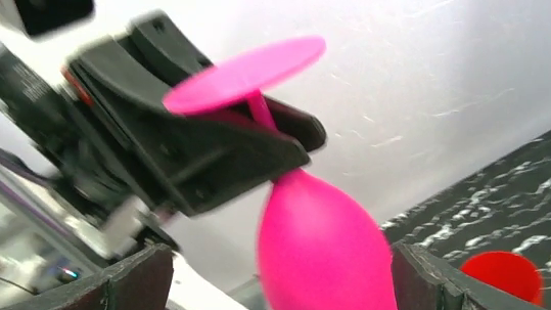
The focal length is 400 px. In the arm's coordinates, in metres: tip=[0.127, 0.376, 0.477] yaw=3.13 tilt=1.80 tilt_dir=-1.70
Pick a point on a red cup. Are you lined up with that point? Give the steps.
Red cup: pixel (502, 273)
Where the gripper would land, going straight down: below the picture
Offset right in the picture ≈ 0.120 m
Offset up in the picture ≈ 0.211 m
Picture right, in the arm's axes = (cos(yaw), sin(yaw)) = (cos(3.13), sin(3.13)) = (-1.000, 0.012)
Picture up, in the arm's axes = (-sin(yaw), cos(yaw)) = (-0.012, -1.000)
Move = offset right × picture right + offset up × picture up = 0.120 × (-1.000, 0.012) + 0.211 × (-0.012, -1.000) = (-0.123, -0.210) m
Goal = tip + move = (0.127, 0.376) + (-0.123, -0.210) = (0.004, 0.166) m
Distance to move = √((-0.123)² + (-0.210)²) = 0.243 m
Lined up (within 0.02 m)? 0.243 ≥ 0.02, so no
